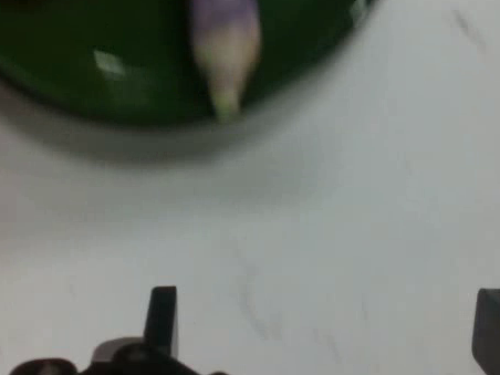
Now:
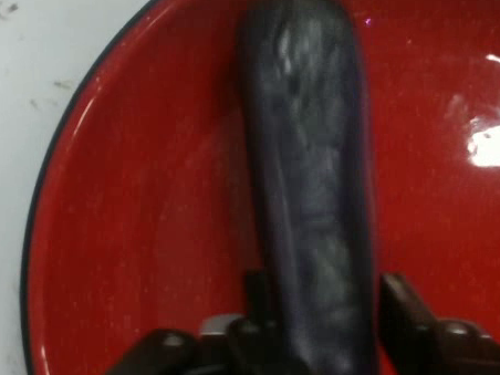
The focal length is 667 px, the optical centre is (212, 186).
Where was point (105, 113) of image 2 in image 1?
out of view
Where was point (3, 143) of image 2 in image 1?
out of view
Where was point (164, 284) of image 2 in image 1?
out of view
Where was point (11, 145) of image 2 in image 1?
out of view
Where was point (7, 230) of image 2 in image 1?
out of view
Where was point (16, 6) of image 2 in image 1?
out of view
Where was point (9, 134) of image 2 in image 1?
out of view
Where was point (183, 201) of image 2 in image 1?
out of view
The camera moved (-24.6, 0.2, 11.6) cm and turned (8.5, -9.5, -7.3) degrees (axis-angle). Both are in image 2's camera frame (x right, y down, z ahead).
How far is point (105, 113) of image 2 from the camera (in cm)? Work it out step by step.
Same point in image 1: out of view, so can't triangulate
Estimated depth ≈ 22.7 cm
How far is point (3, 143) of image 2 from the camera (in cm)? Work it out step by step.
Same point in image 1: out of view, so can't triangulate
Estimated depth ≈ 26.7 cm
